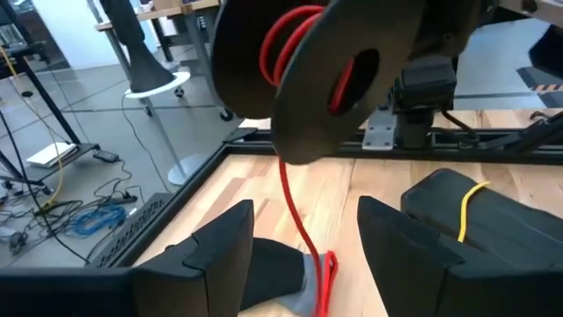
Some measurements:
Along the gripper's own up/down axis, how far is the reel at [310, 56] from the gripper's pointing line, in centimetres? Count down as positive. -5.6
